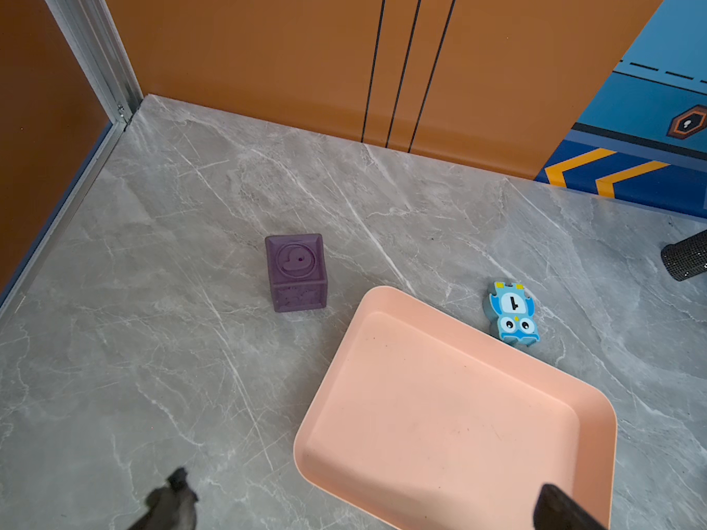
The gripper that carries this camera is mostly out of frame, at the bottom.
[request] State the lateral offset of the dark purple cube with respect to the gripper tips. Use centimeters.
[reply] left 6.8 centimetres
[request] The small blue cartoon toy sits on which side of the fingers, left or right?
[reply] right
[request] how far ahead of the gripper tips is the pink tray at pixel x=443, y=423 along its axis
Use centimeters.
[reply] approximately 19.7 centimetres
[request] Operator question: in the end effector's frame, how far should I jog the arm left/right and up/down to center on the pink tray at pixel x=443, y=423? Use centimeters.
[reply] right 7.4 centimetres and down 16.5 centimetres
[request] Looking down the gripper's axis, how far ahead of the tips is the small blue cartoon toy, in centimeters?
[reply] approximately 29.0 centimetres
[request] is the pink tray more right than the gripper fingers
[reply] yep
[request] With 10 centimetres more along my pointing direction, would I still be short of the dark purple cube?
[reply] yep
